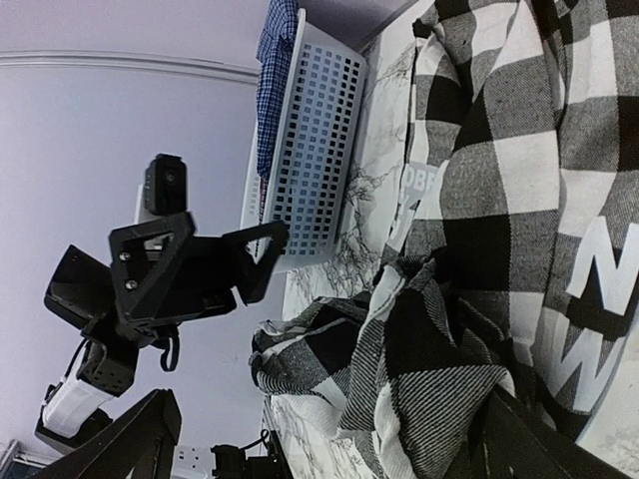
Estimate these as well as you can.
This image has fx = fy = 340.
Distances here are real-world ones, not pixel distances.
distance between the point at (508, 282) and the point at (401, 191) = 14.2 centimeters.
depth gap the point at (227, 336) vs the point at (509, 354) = 57.7 centimeters.
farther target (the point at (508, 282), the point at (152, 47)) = The point at (152, 47).
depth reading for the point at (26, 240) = 57.3 centimeters.
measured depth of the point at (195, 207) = 68.4 centimeters.
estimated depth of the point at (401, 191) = 28.5 centimeters.
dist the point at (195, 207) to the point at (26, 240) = 40.4 centimeters.
